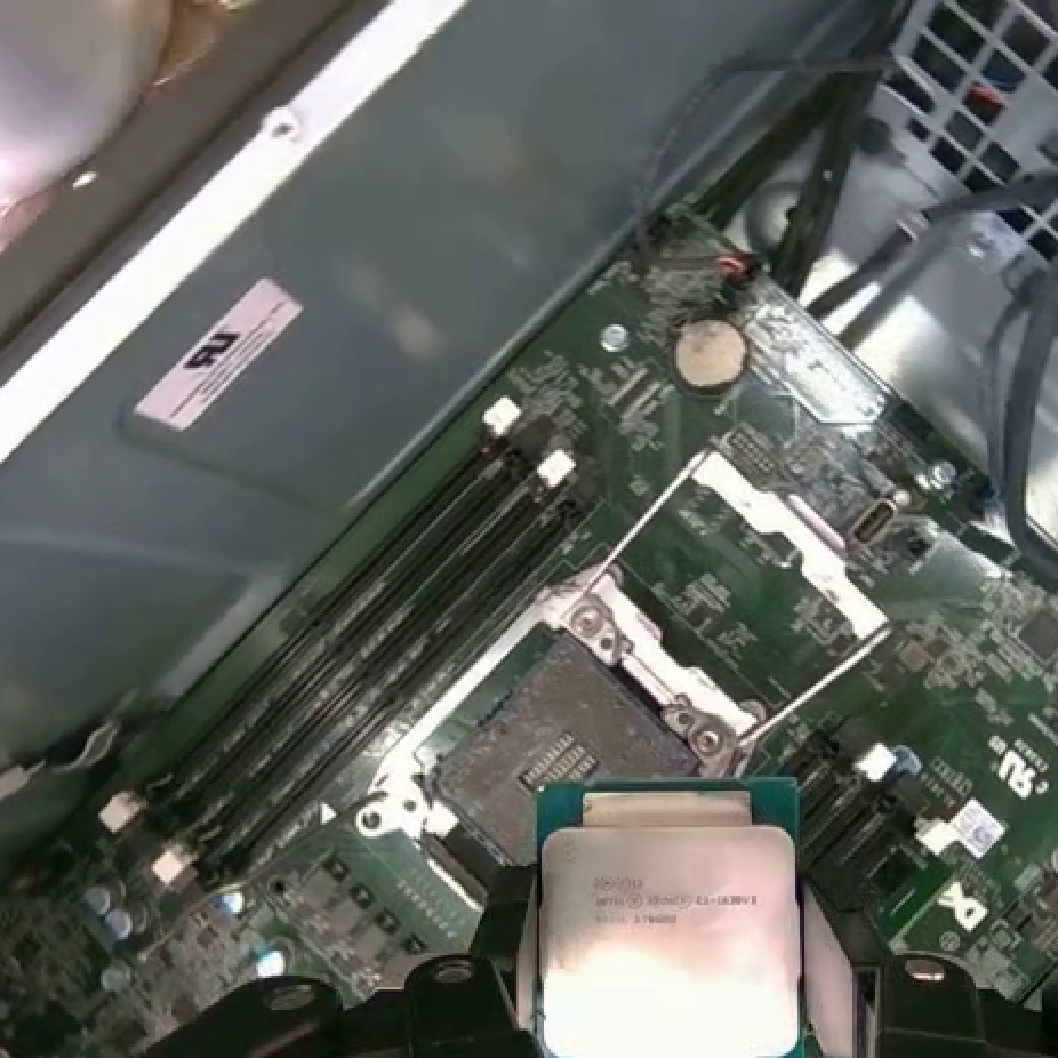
- Suppose the round coin battery near x=711, y=348 gets bumped leftward in the photo. Does that move it toward the centre?
- Yes.
- Sweeping sideways from the photo's centre, which direction gets you to the edge without ever passing the cpu cover near x=794, y=533, left or right?
- Left.
- Between saying the cpu cover near x=794, y=533 is on the photo's right and saying it is on the photo's left, which is the mistake, the first or the second?
- The second.
